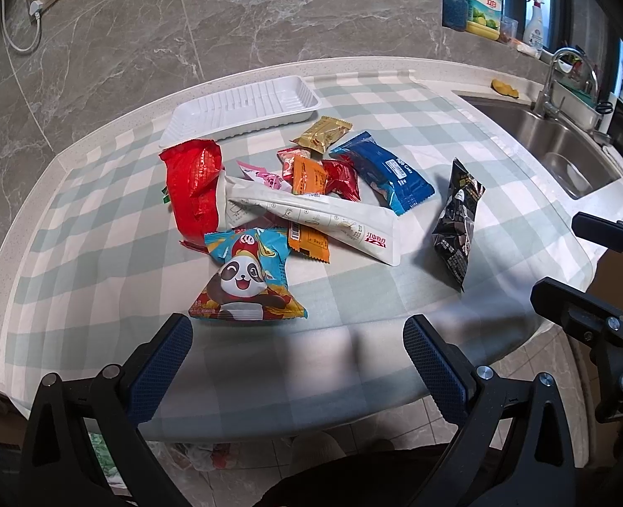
closest between the long white pouch seen at 325,222 and the gold packet seen at 324,135 - The long white pouch.
true distance the red bag seen at 194,182 to the blue packet seen at 384,170 - 19.8 cm.
the red bag seen at 194,182 depth (from camera) - 22.4 cm.
which farther the small red packet seen at 342,178 vs the checked cloth seen at 388,302 - The small red packet.
sensor-to-white plastic tray seen at 242,105 distance - 46.9 cm.
far object the spot at pixel 149,79 vs the blue packet seen at 384,170 - The spot at pixel 149,79.
the panda snack bag seen at 244,283 to the checked cloth seen at 388,302 dist - 12.2 cm.
point-to-point distance the white plastic tray seen at 242,105–the small red packet seen at 342,178 - 34.3 cm.
